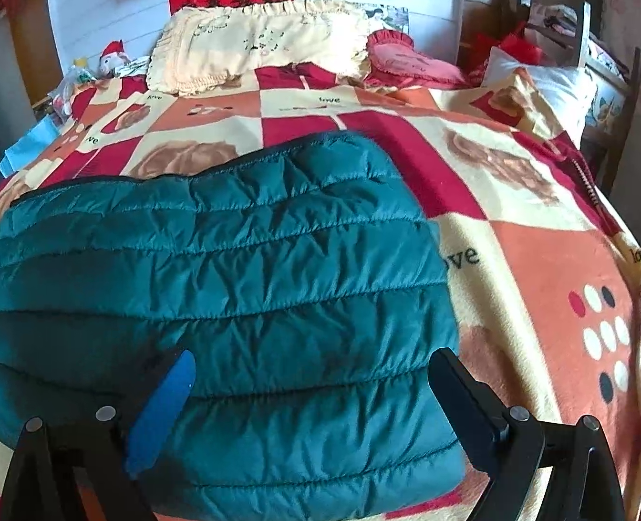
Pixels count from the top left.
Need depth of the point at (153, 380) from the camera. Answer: The camera is 0.077 meters from the point at (153, 380).
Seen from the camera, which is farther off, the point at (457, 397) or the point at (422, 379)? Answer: I'd go with the point at (422, 379).
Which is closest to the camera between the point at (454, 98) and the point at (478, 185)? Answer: It looks like the point at (478, 185) is nearer.
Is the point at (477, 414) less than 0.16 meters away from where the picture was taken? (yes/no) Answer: Yes.
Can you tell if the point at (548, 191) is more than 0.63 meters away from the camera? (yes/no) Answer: No.
